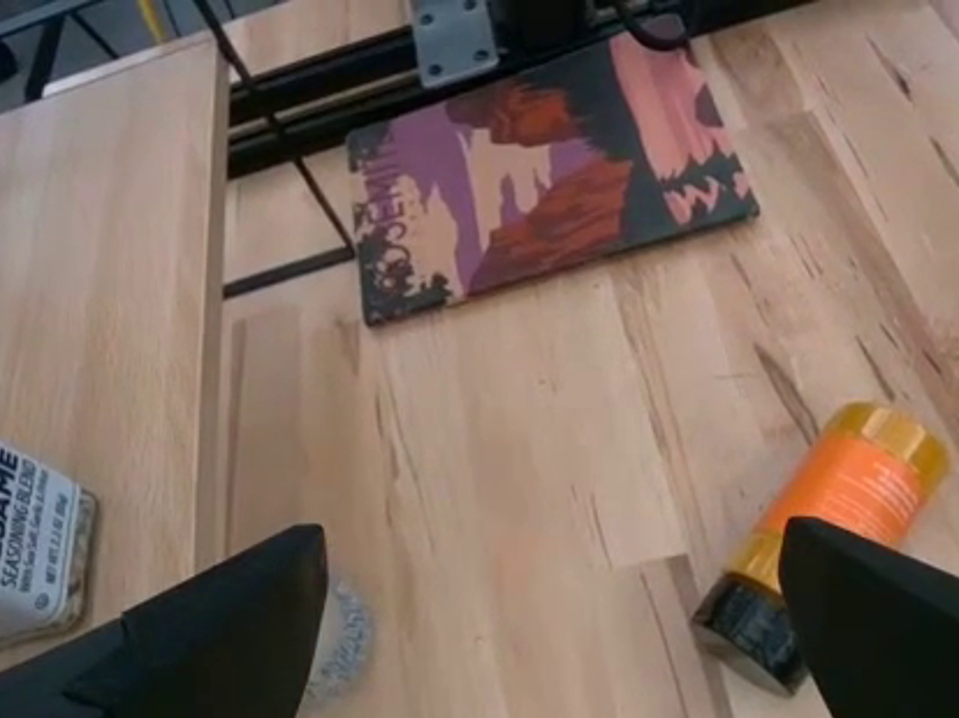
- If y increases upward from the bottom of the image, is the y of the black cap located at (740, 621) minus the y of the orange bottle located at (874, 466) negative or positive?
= negative
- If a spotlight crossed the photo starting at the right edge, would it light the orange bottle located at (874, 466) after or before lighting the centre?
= before
